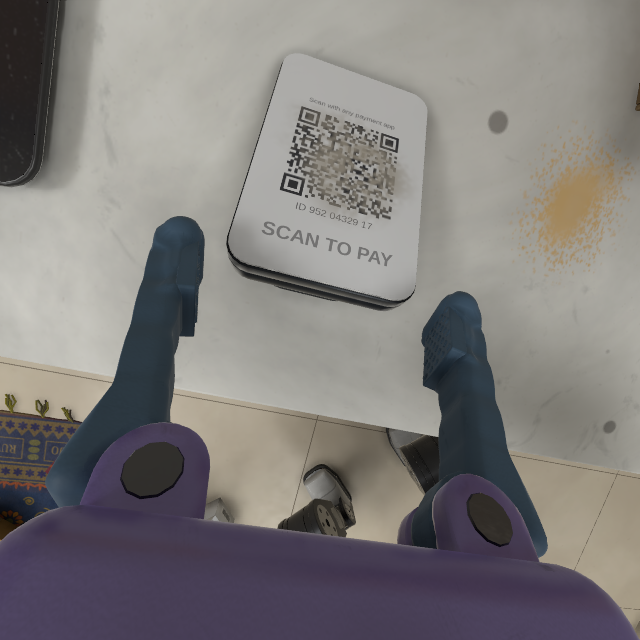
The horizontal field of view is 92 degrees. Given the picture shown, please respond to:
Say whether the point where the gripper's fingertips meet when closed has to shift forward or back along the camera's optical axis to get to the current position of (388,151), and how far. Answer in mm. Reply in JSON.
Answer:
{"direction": "forward", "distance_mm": 34}

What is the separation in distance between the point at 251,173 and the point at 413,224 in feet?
0.27

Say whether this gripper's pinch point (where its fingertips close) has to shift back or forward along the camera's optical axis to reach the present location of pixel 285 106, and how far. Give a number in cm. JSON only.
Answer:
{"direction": "forward", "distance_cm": 2.7}

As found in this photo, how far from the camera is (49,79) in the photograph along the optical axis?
0.555ft

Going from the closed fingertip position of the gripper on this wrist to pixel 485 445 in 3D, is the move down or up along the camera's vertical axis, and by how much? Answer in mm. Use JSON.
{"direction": "down", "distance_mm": 48}

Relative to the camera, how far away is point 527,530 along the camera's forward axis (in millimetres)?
62

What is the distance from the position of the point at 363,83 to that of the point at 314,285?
0.435 feet

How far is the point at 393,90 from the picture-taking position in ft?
0.60

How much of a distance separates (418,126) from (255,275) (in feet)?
0.44

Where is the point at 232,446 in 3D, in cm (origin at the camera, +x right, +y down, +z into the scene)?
(-29.2, 42.2, 103.0)

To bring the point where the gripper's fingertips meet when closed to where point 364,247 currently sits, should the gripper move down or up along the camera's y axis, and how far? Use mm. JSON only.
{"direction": "up", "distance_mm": 19}

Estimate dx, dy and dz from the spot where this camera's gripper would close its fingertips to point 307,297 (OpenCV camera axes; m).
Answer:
(-0.011, 0.000, 0.087)

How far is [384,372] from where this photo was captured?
0.783 ft

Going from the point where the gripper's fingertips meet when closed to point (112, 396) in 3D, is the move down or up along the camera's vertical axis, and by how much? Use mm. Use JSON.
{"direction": "down", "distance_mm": 31}

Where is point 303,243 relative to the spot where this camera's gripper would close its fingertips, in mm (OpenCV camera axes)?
(-9, -19, 5)

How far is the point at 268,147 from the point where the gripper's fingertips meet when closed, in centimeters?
7.6

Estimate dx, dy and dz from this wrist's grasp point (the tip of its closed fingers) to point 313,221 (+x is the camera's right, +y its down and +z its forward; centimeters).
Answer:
(-0.5, -3.0, 1.0)

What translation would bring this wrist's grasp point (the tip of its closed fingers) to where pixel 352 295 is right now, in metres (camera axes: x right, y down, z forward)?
(0.013, 0.005, 0.007)

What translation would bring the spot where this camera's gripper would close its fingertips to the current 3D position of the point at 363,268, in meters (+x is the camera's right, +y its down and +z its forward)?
(0.018, -0.008, 0.008)

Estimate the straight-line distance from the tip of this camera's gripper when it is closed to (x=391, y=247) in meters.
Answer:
0.04
